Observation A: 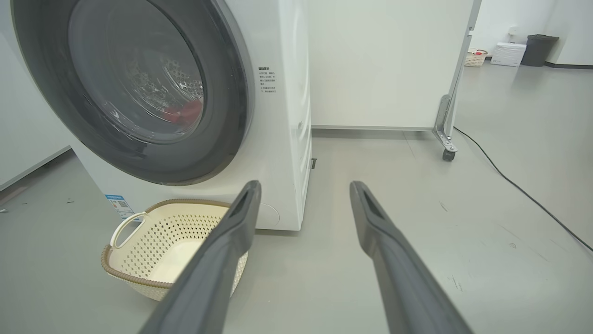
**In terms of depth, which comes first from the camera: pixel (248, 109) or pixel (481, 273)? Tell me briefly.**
The nearer one is pixel (248, 109).

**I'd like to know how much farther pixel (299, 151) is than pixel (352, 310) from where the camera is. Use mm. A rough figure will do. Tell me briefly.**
96 millimetres behind.

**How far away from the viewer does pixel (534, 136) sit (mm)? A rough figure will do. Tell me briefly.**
Its depth is about 1135 millimetres.

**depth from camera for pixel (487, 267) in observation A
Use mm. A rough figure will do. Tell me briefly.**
The depth is 577 millimetres.

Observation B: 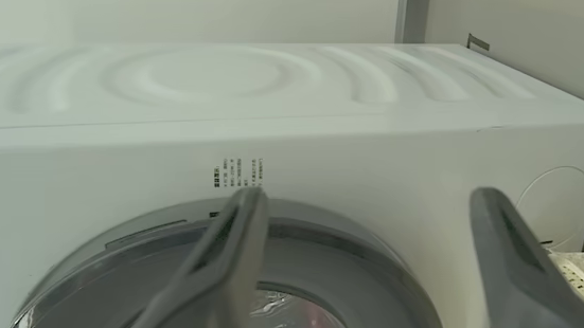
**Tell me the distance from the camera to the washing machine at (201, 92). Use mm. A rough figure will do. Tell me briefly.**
Roughly 624 millimetres from the viewpoint.

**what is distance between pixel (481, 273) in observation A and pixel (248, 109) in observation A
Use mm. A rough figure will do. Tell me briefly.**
About 688 millimetres.

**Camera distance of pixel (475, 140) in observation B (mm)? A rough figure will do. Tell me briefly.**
Approximately 524 millimetres.

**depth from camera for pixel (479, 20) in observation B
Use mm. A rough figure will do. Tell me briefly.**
Around 931 millimetres.

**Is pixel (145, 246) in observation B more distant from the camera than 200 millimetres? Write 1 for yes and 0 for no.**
1

